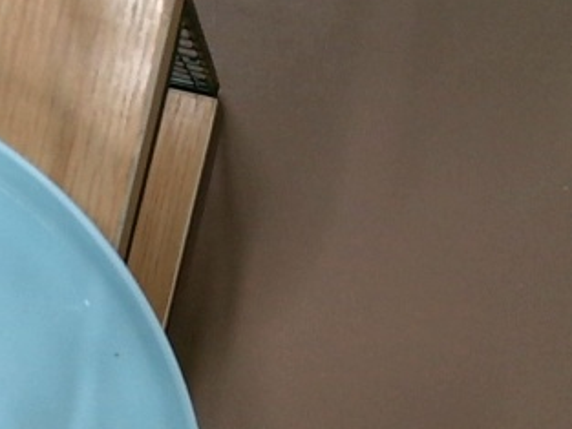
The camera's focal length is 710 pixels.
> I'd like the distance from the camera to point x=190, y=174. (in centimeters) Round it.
Point x=190, y=174 sits about 29 centimeters away.
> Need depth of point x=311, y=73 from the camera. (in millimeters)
Its depth is about 316 millimeters.
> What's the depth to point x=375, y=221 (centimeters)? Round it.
I'd estimate 32 centimeters.
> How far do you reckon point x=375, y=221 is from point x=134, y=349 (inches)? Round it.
Roughly 8 inches in a straight line.
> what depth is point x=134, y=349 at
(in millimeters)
Maybe 137 millimeters.
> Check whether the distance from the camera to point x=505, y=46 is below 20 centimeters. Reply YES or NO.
NO
